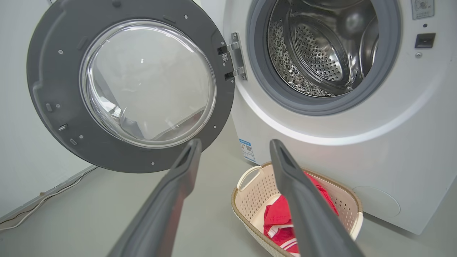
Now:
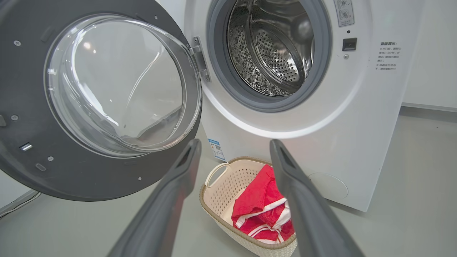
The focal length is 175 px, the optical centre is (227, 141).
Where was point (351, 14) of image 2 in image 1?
[431, 4]
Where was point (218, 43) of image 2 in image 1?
[259, 38]
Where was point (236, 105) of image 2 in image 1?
[273, 106]
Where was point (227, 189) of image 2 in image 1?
[257, 193]
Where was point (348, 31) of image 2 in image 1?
[425, 25]
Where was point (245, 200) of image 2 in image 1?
[279, 209]
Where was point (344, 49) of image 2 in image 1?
[417, 46]
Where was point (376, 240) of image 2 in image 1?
out of view
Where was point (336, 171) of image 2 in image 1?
[387, 187]
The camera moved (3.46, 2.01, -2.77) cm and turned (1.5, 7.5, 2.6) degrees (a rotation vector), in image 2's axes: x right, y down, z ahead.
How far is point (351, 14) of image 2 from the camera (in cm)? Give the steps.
In image 1: (431, 4)
Lens distortion: too large to triangulate
Estimated depth ≈ 28.9 cm
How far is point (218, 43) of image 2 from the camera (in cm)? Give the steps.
In image 1: (259, 38)
Lens distortion: small
Without the rotation = (259, 38) rotated by (-1.5, -7.5, -2.6) degrees = (231, 45)
Shift in x = 231 − 218 = 13 px
Pixels from centre = 231 − 227 = 4 px
Depth = (focal length × move right − pixels from centre × move ahead) ÷ shift = (175 × 3.46 − 4 × (-2.77)) ÷ 13 = (605.5 − (-11.08)) ÷ 13 = 616.58 ÷ 13 = 47.4 cm
